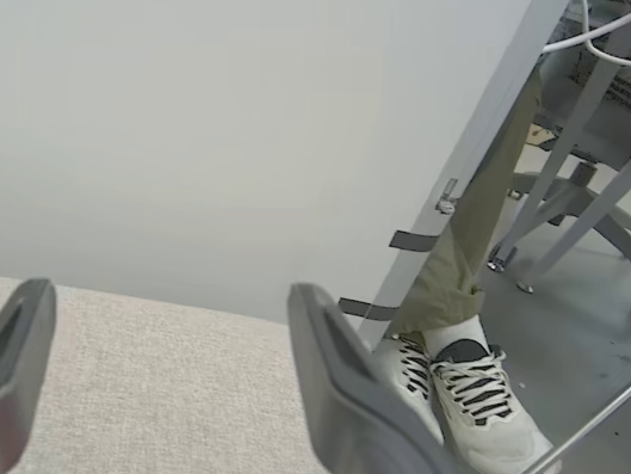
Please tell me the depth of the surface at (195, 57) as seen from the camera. 500 mm.
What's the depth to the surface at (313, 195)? 591 mm.
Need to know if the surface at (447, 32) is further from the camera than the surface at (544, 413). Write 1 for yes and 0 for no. 0
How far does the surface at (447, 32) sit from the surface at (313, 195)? 178 mm.
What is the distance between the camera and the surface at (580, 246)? 1974 mm.
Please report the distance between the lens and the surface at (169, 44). 491 mm.
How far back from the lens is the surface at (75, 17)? 463 mm.
